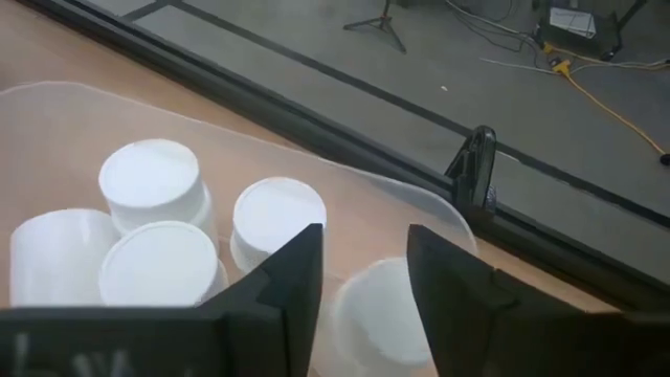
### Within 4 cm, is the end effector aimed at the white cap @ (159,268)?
no

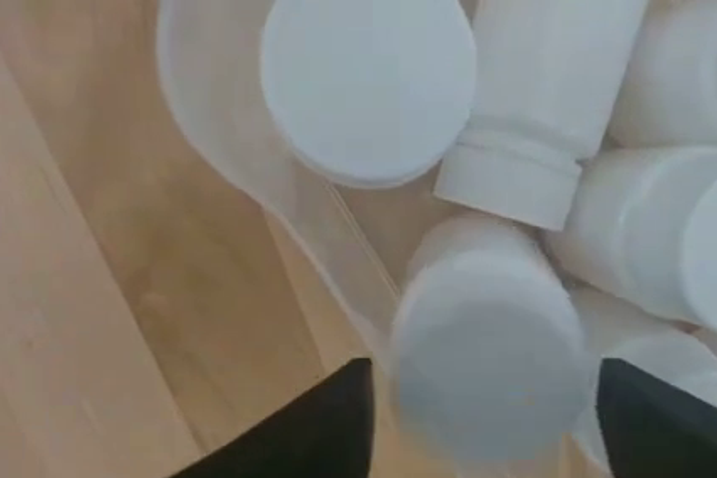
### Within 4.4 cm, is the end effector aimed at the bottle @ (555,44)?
no

